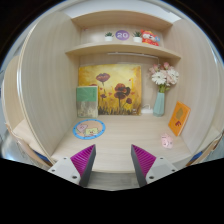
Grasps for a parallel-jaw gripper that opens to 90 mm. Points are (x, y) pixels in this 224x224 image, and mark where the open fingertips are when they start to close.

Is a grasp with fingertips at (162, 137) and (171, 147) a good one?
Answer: No

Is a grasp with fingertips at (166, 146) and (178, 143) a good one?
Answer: No

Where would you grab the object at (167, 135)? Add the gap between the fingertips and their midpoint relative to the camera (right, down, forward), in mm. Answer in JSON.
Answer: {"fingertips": [[162, 146], [173, 144]], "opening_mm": 74, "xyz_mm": [293, 178, 361]}

